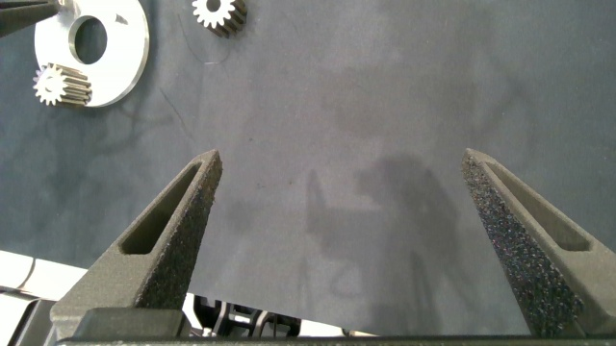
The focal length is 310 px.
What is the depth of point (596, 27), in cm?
23.6
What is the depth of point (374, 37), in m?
0.271
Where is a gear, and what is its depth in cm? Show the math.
Pixel: (223, 19)
Opposite edges: (197, 18), (244, 18)
Size in the image = 244 - 197 = 47 px
Actual size ~ 4.2 cm
Depth = focal length * actual size / size in the image = 310 * 4.2 / 47 = 27.7 cm
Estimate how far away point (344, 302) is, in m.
0.289
